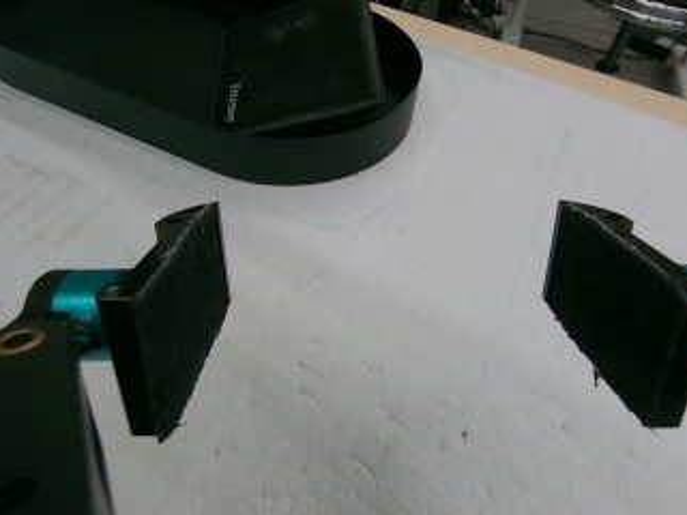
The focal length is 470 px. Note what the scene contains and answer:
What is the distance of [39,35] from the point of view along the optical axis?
312mm

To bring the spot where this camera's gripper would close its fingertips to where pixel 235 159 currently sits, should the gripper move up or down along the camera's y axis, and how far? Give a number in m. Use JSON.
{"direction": "up", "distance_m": 0.055}

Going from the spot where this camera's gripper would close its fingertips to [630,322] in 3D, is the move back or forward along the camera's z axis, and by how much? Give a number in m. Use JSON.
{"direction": "back", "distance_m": 0.029}

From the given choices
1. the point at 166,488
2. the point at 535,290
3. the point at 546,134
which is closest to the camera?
the point at 166,488

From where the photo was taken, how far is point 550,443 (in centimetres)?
16.5

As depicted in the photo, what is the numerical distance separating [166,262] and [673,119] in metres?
0.361

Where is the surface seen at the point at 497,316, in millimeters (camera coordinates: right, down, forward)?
(65, 25, 197)

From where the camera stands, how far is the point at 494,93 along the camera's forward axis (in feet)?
1.000

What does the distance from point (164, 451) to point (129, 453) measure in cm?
1.1

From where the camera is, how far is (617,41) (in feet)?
3.100

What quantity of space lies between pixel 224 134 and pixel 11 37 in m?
0.205

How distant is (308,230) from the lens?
0.727 ft

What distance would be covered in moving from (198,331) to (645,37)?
2093 mm

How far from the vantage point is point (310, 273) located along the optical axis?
0.206 meters

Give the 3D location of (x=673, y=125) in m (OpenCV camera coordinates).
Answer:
(0.211, -0.085, 0.294)

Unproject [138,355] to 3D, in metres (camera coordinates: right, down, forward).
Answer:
(-0.032, 0.015, 0.074)

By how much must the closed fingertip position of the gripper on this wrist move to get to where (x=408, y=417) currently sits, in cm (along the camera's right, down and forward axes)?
(1.3, 5.1, 5.6)

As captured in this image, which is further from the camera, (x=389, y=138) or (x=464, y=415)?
(x=389, y=138)

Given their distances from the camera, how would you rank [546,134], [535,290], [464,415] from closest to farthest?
[464,415] < [535,290] < [546,134]

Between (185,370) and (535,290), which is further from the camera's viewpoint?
(535,290)

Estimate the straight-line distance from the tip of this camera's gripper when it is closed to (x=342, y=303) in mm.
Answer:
87

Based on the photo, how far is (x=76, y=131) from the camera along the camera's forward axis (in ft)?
0.842

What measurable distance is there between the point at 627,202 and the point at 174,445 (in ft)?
0.805

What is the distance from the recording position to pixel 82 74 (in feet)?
0.945

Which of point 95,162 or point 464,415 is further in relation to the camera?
point 95,162

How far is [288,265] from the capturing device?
20.8 centimetres

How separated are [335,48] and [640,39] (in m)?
1.889
